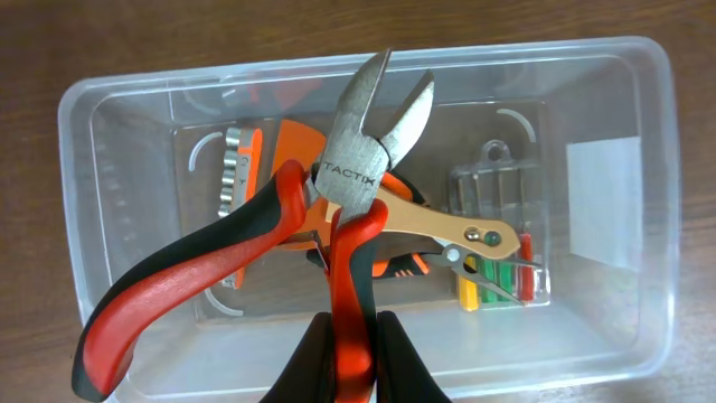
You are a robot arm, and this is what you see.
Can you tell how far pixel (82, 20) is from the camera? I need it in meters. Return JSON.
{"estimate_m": 0.274}
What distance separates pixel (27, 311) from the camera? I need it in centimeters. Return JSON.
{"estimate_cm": 29.1}
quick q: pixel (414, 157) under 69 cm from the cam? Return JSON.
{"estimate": true}
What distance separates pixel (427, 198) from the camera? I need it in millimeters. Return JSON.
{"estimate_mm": 289}
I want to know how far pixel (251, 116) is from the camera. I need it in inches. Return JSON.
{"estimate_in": 10.7}
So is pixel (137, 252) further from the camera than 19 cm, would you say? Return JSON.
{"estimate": true}
